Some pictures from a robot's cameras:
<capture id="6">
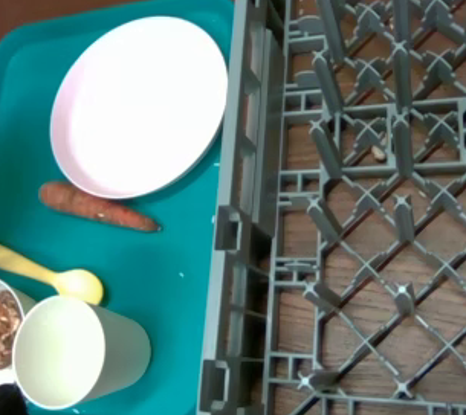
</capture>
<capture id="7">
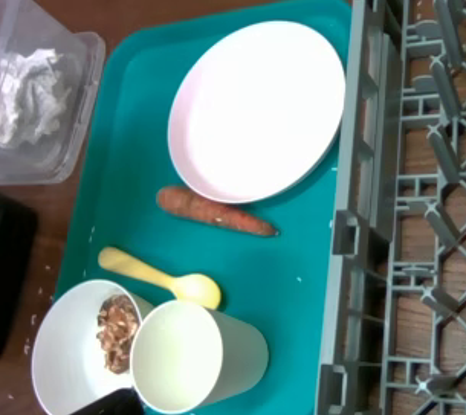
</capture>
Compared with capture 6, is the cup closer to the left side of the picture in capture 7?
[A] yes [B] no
[B] no
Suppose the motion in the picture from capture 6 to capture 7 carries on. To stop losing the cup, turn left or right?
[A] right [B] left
[A] right
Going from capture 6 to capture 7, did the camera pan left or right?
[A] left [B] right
[A] left
